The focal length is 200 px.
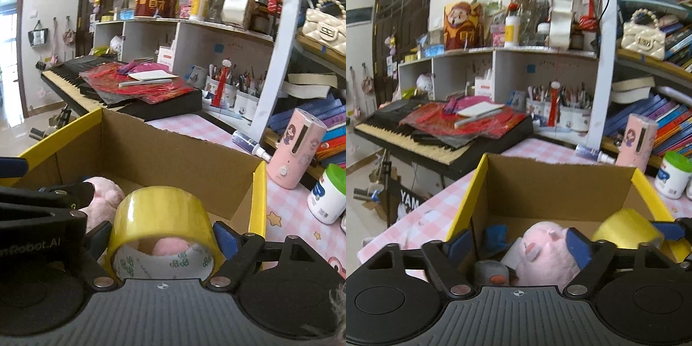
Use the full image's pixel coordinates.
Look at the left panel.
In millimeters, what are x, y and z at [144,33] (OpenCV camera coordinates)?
(-143, -749, 868)

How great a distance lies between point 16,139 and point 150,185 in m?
2.038

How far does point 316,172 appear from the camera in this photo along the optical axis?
0.406 metres

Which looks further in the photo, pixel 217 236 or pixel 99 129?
pixel 99 129

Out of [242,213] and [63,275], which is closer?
[63,275]

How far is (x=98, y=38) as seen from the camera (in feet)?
3.340

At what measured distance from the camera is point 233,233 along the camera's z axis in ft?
0.338

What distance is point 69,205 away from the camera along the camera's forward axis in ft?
0.310

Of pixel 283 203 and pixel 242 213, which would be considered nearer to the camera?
pixel 242 213

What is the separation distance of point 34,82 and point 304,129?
2.528 meters

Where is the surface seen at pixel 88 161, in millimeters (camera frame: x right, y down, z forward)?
(-124, -17, 271)

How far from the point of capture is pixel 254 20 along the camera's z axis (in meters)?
0.412

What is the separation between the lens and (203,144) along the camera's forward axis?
0.237 meters

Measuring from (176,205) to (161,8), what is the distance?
86.2cm

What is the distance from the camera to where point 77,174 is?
257 millimetres

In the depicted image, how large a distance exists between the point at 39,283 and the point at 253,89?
741 millimetres

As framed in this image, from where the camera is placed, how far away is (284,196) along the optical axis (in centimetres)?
36.8
